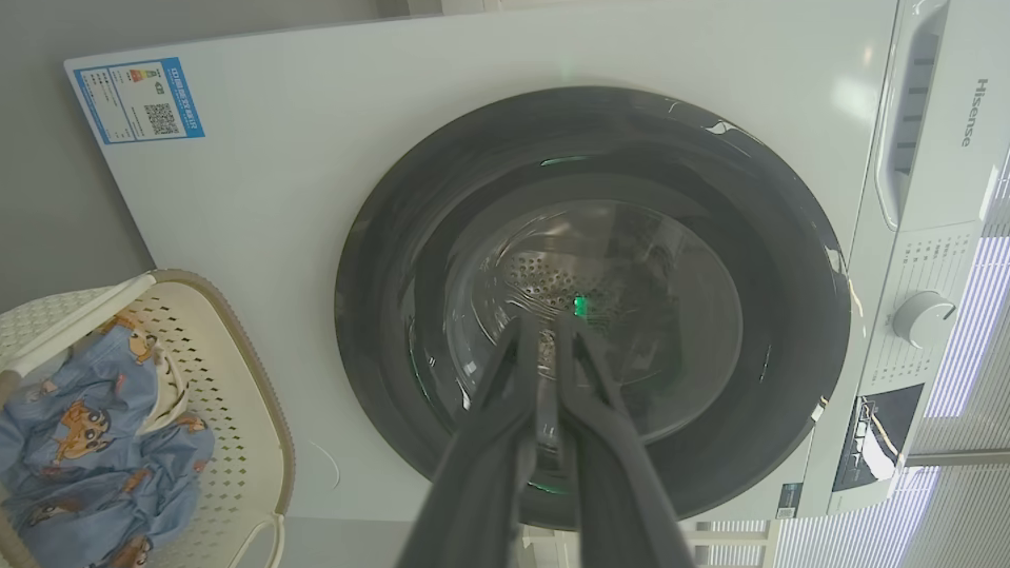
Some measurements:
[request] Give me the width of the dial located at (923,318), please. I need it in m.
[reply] 0.053m
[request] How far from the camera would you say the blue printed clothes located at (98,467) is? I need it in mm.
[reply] 406mm
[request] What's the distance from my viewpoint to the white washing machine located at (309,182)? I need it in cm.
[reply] 47.2cm
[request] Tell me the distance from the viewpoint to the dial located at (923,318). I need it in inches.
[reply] 19.5in
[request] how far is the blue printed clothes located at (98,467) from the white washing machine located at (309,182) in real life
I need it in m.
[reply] 0.288m
